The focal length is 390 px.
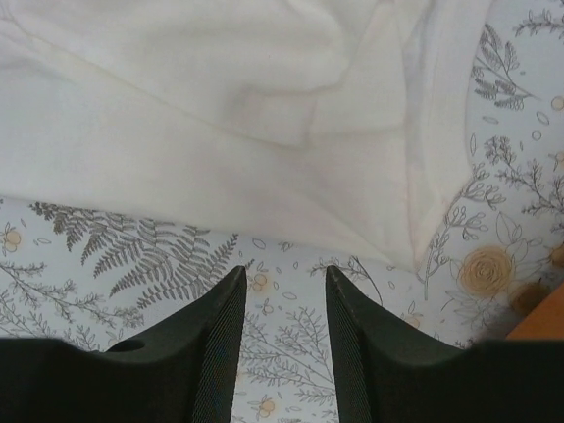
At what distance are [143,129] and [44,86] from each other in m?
0.067

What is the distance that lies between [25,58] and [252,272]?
200 millimetres

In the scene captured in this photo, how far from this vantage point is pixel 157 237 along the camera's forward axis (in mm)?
271

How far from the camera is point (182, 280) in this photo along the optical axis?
27.8 centimetres

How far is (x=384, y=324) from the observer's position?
88mm

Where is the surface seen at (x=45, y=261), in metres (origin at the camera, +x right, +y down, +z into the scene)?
(-0.170, 0.036, 0.277)

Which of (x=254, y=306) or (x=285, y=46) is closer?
(x=285, y=46)

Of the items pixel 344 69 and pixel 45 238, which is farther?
pixel 45 238

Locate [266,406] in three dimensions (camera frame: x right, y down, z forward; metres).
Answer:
(-0.013, 0.156, 0.302)

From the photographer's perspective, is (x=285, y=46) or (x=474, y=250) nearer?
(x=285, y=46)

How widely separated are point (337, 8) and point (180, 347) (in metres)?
0.227

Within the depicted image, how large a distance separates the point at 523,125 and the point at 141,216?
262 millimetres

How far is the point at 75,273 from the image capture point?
0.278 meters

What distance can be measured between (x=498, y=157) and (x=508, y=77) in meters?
0.050

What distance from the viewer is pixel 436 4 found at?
233 mm

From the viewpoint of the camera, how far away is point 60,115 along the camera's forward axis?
0.831 feet

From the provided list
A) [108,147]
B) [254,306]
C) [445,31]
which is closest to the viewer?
[445,31]

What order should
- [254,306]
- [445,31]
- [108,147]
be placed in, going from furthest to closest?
[254,306], [108,147], [445,31]

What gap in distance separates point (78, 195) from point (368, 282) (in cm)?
21.1

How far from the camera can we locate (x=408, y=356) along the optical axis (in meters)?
0.065

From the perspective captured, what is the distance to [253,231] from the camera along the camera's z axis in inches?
10.57

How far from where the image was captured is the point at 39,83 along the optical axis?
0.249 m

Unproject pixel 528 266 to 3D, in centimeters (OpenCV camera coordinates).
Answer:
(17.7, 3.9, 27.0)
